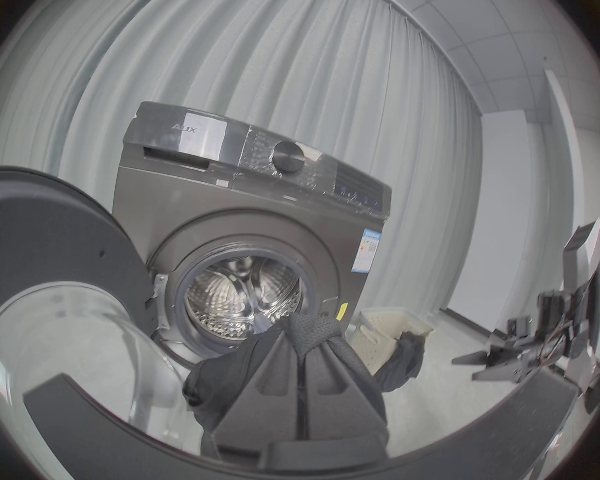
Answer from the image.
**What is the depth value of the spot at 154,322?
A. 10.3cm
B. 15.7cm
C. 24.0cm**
C

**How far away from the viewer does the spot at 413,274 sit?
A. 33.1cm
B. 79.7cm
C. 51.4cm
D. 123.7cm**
D

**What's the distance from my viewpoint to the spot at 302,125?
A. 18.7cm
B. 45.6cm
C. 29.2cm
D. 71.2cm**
D

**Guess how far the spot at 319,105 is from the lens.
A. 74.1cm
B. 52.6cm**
A

